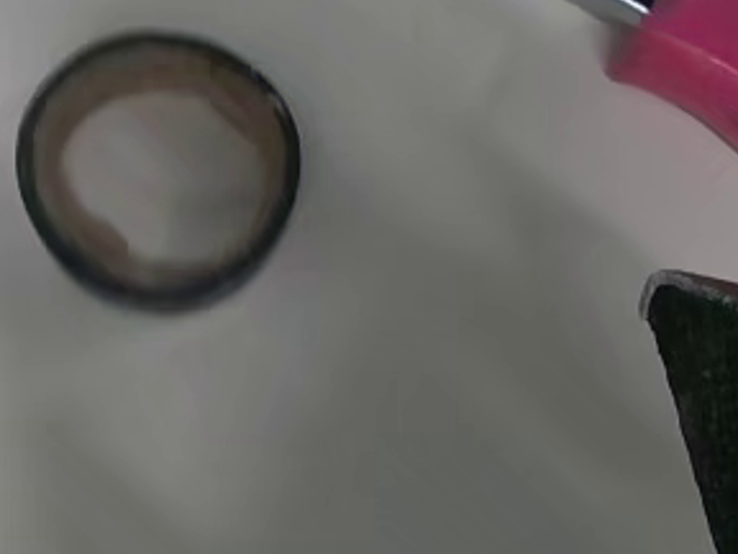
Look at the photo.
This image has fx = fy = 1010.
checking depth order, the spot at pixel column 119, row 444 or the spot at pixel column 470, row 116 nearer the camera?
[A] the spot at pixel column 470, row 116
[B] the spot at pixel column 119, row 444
B
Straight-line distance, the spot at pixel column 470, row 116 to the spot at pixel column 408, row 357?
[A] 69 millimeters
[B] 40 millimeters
B
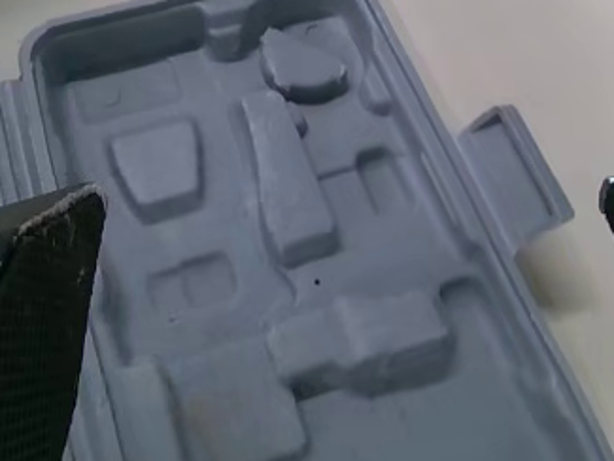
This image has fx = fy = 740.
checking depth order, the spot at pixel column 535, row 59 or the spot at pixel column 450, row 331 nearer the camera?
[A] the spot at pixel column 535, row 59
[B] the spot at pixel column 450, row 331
B
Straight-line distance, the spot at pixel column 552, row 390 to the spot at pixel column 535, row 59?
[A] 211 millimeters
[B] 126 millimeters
B
